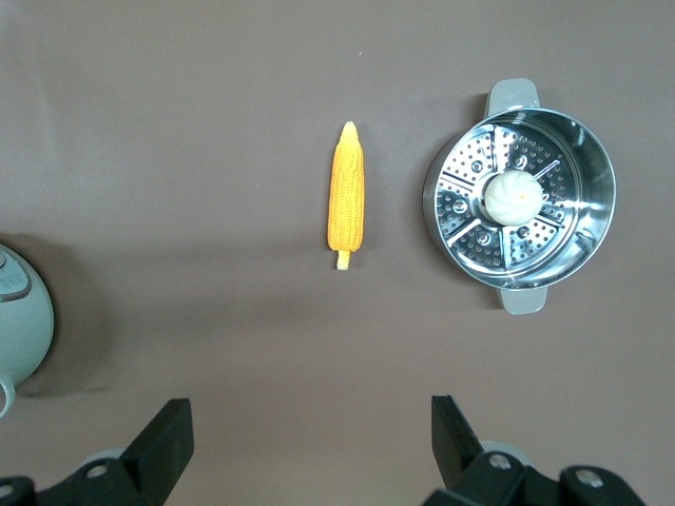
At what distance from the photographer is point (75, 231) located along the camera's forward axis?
0.609 metres

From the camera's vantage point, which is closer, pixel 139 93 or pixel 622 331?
pixel 139 93

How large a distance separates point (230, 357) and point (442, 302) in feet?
1.123

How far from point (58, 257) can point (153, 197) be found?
0.177 meters

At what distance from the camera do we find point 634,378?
2.132ft

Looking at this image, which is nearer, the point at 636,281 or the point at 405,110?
the point at 405,110

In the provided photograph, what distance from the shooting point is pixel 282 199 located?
60.4cm

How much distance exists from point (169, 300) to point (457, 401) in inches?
18.96

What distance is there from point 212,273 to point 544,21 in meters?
0.600

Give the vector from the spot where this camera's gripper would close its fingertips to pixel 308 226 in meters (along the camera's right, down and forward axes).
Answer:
(-0.036, -0.102, 0.446)

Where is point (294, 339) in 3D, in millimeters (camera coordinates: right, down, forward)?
(-70, 133, 637)

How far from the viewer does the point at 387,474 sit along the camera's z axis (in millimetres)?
675

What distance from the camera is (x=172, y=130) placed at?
0.587 metres

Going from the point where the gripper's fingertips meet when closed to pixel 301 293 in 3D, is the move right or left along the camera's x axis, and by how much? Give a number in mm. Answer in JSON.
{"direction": "left", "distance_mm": 49}

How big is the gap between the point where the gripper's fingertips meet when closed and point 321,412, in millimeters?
530

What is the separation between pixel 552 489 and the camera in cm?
9.9

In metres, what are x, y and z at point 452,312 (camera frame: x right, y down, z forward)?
(0.175, 0.090, 0.632)

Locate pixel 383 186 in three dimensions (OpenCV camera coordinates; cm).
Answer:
(6.4, -10.1, 60.2)

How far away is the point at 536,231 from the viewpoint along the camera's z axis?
61.0 cm

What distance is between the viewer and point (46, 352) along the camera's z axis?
0.636 metres

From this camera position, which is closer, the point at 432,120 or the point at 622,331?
the point at 432,120

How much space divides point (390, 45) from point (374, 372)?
19.17 inches

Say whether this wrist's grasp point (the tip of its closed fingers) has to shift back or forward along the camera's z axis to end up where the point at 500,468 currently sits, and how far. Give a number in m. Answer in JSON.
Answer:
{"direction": "back", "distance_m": 0.063}

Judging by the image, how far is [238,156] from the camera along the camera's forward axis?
593mm

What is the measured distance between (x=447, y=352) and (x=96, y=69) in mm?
667
